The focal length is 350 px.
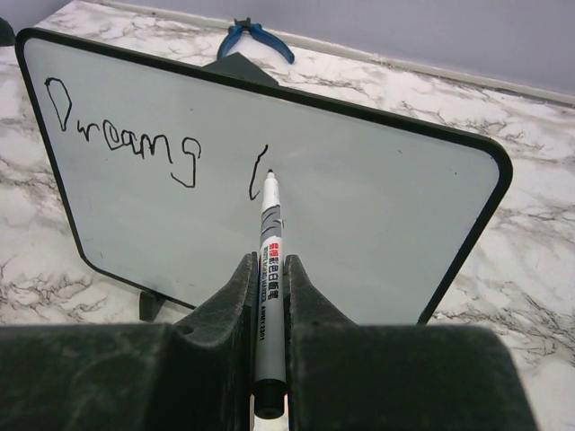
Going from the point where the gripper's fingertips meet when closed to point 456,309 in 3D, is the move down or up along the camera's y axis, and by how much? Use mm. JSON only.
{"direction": "down", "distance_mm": 70}

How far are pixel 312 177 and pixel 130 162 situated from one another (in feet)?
0.417

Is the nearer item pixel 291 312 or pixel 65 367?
pixel 65 367

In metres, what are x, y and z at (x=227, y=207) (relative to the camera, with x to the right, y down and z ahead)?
(-0.042, -0.007, 0.239)

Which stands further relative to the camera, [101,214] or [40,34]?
[101,214]

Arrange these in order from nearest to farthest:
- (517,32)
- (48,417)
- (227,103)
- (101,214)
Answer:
(48,417) < (227,103) < (101,214) < (517,32)

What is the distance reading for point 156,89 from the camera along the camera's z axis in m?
0.203

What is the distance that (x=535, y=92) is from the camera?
0.549m

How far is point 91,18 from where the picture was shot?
629 millimetres

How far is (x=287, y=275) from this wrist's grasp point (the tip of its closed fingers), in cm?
2.6

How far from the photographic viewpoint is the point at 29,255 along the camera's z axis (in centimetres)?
36.0

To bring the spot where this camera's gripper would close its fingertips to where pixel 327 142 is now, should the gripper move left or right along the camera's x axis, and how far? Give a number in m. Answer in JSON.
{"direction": "right", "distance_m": 0.026}

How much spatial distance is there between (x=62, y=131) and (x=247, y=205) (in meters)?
0.140

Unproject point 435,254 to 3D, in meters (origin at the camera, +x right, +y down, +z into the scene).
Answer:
(0.089, 0.022, 0.214)

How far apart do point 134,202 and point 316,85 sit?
36.7 centimetres

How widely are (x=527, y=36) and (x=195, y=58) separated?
1.662 ft

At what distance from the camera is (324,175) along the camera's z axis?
0.205m

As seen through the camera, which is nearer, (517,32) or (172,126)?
(172,126)

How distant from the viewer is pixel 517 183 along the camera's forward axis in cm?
43.6

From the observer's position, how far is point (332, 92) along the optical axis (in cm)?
52.5

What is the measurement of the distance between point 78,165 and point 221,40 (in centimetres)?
43.5

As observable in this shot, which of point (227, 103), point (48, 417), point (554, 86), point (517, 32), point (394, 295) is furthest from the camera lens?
point (554, 86)

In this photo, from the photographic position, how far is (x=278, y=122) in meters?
0.194

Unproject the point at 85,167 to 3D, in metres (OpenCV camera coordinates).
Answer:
(-0.149, -0.037, 0.255)

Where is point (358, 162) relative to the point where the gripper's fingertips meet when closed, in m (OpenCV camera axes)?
(0.044, -0.050, 0.046)

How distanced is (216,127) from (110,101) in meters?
0.072

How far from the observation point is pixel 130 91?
0.684ft
